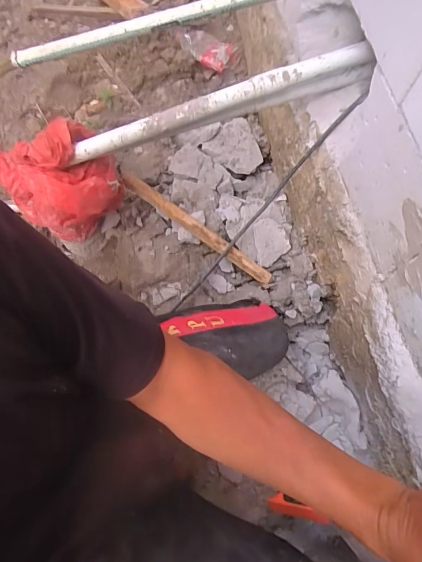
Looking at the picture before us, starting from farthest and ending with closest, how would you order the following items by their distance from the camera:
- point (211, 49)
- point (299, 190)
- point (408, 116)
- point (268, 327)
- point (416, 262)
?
point (211, 49)
point (299, 190)
point (268, 327)
point (416, 262)
point (408, 116)

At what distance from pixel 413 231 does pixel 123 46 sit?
1007mm

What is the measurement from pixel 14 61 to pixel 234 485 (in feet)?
2.827

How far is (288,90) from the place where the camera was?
63.8 centimetres

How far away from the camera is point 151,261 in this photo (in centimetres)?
82.4

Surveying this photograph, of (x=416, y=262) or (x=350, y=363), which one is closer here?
(x=416, y=262)

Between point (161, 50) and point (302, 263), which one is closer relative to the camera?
point (302, 263)

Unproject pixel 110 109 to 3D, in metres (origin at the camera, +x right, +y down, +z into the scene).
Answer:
(-0.280, -0.481, 1.007)

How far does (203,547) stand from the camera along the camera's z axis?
17.13 inches

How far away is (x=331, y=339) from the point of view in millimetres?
791

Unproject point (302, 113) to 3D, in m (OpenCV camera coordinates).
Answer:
(0.184, -0.335, 0.721)

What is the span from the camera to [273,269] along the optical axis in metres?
0.845

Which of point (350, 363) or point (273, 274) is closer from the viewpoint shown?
point (350, 363)

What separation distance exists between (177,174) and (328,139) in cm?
35.5

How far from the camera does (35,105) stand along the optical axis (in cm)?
94.9

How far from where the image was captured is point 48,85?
3.346 feet

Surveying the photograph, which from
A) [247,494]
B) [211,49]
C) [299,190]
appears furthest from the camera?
[211,49]

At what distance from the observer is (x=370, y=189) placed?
0.562 m

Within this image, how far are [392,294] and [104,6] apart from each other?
121.9 centimetres

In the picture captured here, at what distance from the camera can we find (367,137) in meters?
0.545

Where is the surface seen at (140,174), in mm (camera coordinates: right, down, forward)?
(-171, -262, 881)

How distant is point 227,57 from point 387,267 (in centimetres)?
79.3

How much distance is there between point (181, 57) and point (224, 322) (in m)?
0.803
